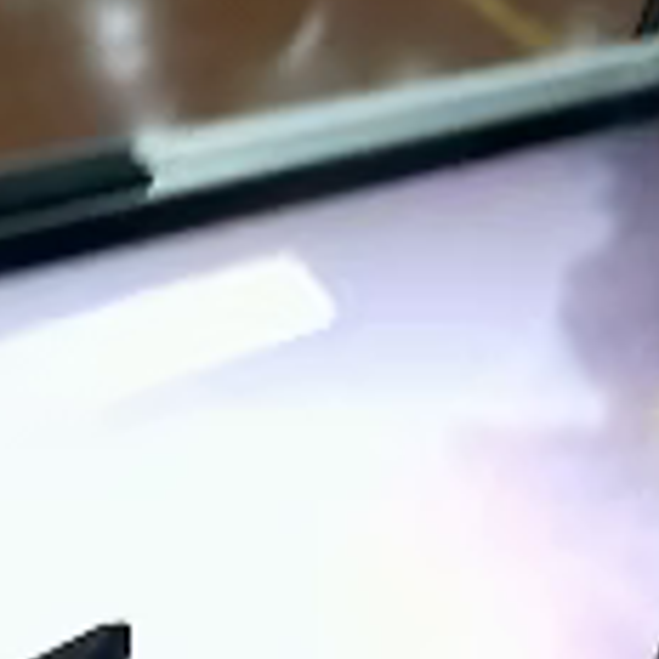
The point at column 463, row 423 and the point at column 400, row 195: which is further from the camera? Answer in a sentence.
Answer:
The point at column 400, row 195 is farther.
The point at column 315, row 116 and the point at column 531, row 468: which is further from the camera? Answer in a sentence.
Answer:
The point at column 315, row 116 is farther.
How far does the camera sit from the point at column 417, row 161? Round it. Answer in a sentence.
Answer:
The camera is 107 centimetres from the point at column 417, row 161.
